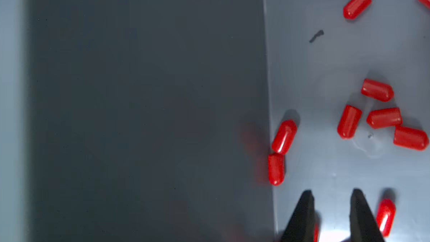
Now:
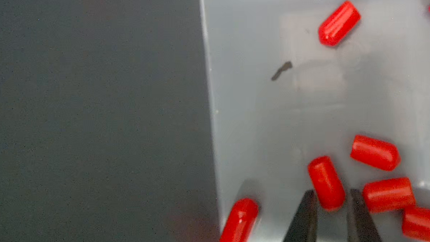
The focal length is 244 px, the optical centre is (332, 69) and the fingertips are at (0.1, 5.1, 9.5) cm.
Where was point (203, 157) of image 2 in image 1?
[262, 91]
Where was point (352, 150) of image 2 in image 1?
[362, 88]
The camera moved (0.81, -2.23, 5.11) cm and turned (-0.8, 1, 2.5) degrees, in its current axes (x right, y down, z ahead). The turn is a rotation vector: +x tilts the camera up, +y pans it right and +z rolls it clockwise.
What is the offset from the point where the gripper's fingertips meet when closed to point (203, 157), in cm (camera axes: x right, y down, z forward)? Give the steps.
Match in image 1: (262, 91)
Lens distortion: small
Without the rotation = (262, 91) rotated by (0.8, -1, -2.5) degrees = (258, 91)
Shift in y = 91 − 157 = -66 px
Pixels from centre = 91 − 69 = 22 px
Depth = (focal length × move down − pixels from centre × move ahead) ÷ shift = (244 × (-2.23) − 22 × 5.11) ÷ (-66) = (-544.12 − 112.42) ÷ (-66) = -656.54 ÷ (-66) = 9.9 cm
Right of the camera ≈ -5.3 cm
Down from the camera ≈ 3.4 cm
Offset = (right, down, depth) − fingertips = (-5.3, 3.4, 9.9) − (0.1, 5.1, 9.5) = (-5.4, -1.7, 0.4) cm
Between the fingers? no
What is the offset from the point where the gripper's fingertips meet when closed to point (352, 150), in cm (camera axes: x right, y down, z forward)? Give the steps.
Match in image 1: (362, 88)
Lens distortion: small
Without the rotation = (362, 88) rotated by (0.8, -1, -2.5) degrees = (358, 83)
Shift in y = 83 − 150 = -67 px
Pixels from centre = 83 − 69 = 14 px
Depth = (focal length × move down − pixels from centre × move ahead) ÷ shift = (244 × (-2.23) − 14 × 5.11) ÷ (-67) = (-544.12 − 71.54) ÷ (-67) = -615.66 ÷ (-67) = 9.2 cm
Right of the camera ≈ 0.7 cm
Down from the camera ≈ 2.9 cm
Offset = (right, down, depth) − fingertips = (0.7, 2.9, 9.2) − (0.1, 5.1, 9.5) = (0.6, -2.2, -0.3) cm
Between the fingers? no
